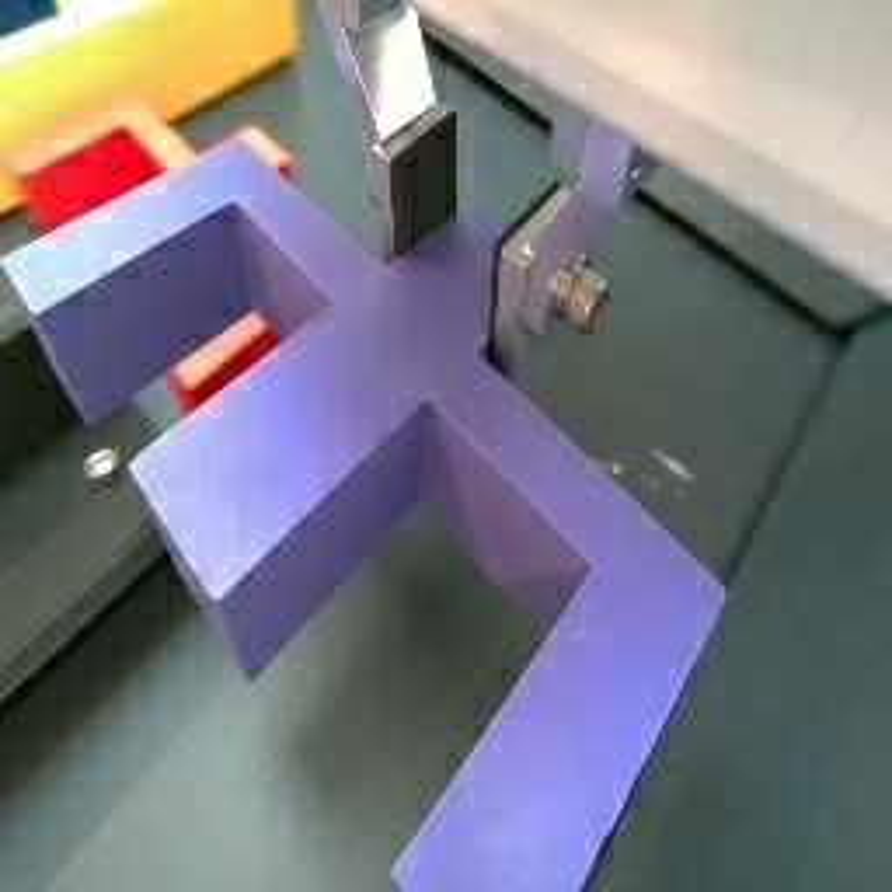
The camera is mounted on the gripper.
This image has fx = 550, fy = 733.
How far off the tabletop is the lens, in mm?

196

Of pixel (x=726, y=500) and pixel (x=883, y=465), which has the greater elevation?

pixel (x=883, y=465)

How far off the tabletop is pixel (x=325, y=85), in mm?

0

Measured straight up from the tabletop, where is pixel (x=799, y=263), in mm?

16

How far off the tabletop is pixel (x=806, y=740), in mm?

36

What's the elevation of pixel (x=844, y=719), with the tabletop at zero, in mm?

42

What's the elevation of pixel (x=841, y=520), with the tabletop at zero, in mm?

28

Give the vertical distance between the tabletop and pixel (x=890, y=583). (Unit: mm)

42

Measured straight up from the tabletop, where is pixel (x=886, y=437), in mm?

31

